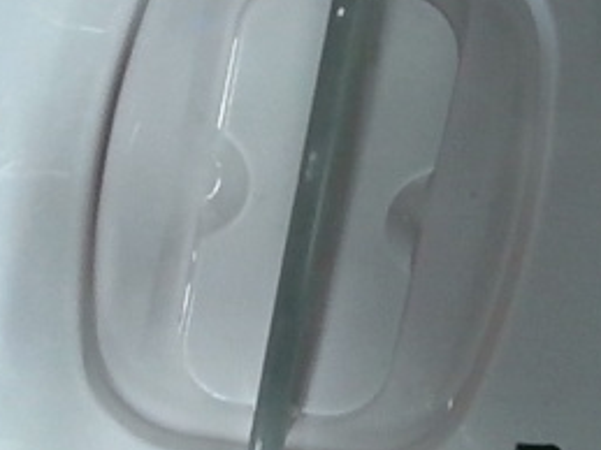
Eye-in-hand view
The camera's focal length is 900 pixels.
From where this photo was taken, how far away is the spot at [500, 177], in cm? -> The spot at [500, 177] sits about 20.5 centimeters away.
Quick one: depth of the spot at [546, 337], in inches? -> Roughly 8.5 inches from the viewpoint.
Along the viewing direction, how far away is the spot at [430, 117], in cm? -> The camera is 20.1 centimeters from the spot at [430, 117].
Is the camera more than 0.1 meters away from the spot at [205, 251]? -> Yes.
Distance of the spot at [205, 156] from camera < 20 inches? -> Yes.
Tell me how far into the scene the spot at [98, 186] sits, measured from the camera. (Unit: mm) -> Around 200 millimeters.
